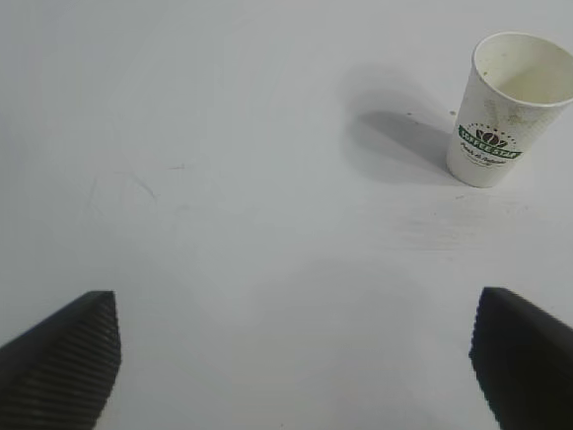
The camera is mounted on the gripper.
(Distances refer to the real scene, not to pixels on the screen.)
(1) Please determine how far apart the point at (x=322, y=264) and the point at (x=128, y=415) are.
Solution: ~176 mm
(2) depth of the point at (x=192, y=312)
Solution: ~387 mm
(3) Let me know the depth of the point at (x=277, y=332).
Solution: ~379 mm
(4) Guess how far the point at (x=194, y=29) is from the lens.
Solution: ~586 mm
(5) Along the viewing direction, how far away is the point at (x=128, y=415)?
Solution: ~344 mm
(6) the point at (x=446, y=372) further from lens than the point at (x=60, y=410)
Write 1 for yes and 0 for no.
Solution: 1
(7) How far is the point at (x=322, y=264) from where the picture was taken?
Solution: ~413 mm
